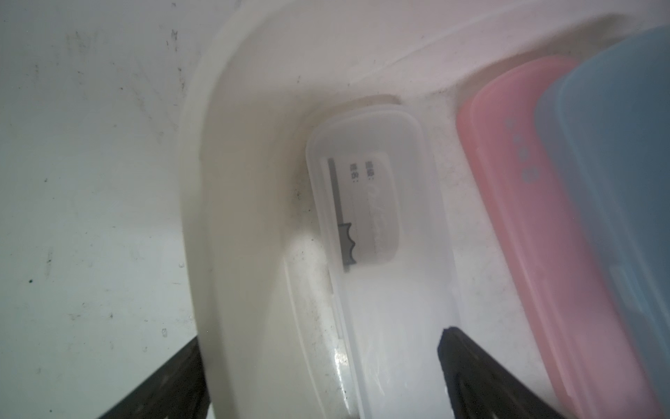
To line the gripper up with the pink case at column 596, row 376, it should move 6 inches right and 3 inches down.
